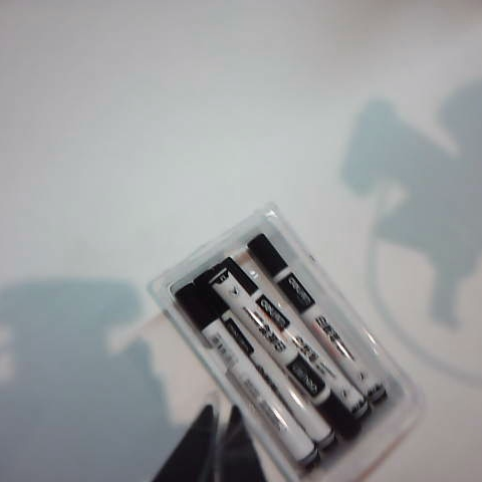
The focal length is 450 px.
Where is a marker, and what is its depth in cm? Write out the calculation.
Pixel: (263, 251)
Edges: (253, 239), (381, 401)
Span in the image = sqrt((381 - 253)^2 + (401 - 239)^2) = 206 px
Real span ≈ 14.1 cm
Depth = focal length * real span / span in the image = 450 * 14.1 / 206 = 30.8 cm
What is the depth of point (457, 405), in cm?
33.4
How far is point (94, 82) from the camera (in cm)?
34.7
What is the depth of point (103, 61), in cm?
35.3
